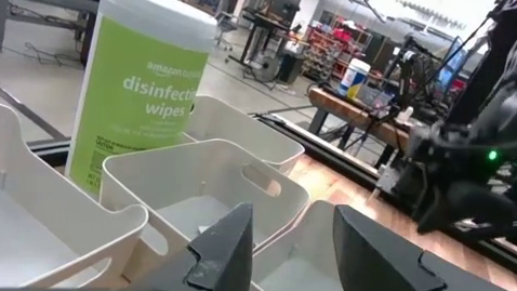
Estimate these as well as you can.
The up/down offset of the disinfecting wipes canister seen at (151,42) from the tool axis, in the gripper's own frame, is 0.052 m up.
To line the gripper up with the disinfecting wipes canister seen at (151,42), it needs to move 0.105 m to the left.
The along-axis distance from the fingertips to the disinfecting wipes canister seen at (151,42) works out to 0.213 m.
